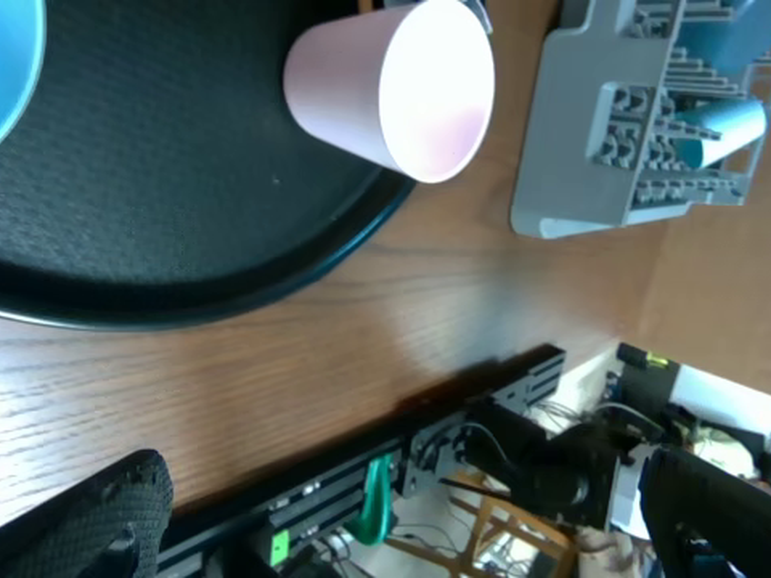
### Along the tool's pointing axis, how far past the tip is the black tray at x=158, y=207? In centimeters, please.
Roughly 15.6 cm.

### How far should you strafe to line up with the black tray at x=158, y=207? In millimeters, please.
It comes to 112 mm to the left.

